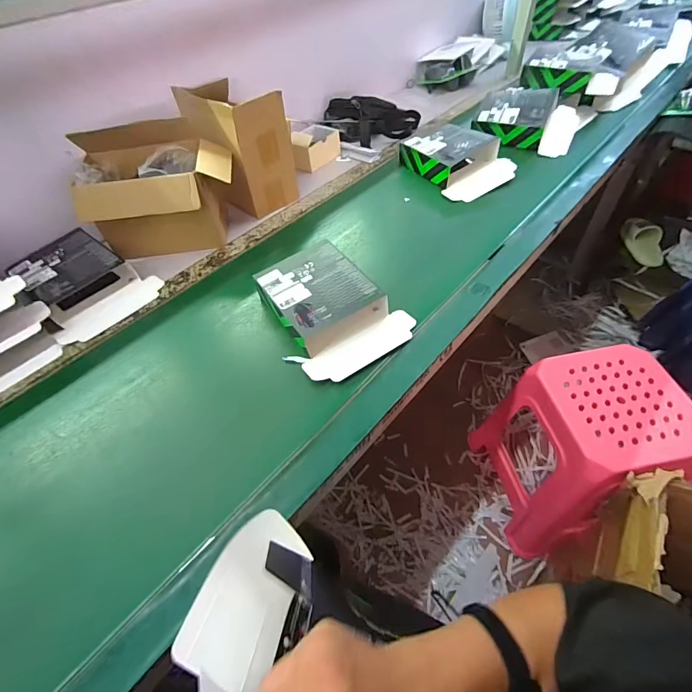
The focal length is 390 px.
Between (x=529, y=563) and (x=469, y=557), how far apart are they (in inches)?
6.11

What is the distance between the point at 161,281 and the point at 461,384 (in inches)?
43.50

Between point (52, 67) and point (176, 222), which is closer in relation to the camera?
point (176, 222)

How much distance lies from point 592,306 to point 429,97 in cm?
106.4

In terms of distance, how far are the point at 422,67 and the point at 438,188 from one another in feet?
2.67

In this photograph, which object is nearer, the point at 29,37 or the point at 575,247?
the point at 29,37

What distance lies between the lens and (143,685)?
0.39m

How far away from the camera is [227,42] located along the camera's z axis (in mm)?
1423

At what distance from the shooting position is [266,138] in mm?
797

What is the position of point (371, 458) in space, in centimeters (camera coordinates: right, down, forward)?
(8.4, 37.6, 129.4)

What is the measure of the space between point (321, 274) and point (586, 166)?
2.437ft

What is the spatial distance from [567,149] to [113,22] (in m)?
1.38

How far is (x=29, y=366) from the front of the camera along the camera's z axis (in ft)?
2.11

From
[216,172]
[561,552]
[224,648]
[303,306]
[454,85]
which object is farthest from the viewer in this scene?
[454,85]

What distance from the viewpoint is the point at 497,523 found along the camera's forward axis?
3.770 ft

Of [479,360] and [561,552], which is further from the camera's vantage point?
[479,360]

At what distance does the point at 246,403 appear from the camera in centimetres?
67.9

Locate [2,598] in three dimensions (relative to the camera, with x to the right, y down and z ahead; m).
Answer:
(-0.465, 0.342, 0.525)

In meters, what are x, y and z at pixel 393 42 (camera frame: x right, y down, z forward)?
(0.192, -1.223, 1.562)

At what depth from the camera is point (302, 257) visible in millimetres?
706

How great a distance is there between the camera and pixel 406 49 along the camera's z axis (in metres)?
1.57

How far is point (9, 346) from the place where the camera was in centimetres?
64.0

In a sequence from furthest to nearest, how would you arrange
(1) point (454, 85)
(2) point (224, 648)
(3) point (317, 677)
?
(1) point (454, 85) > (2) point (224, 648) > (3) point (317, 677)
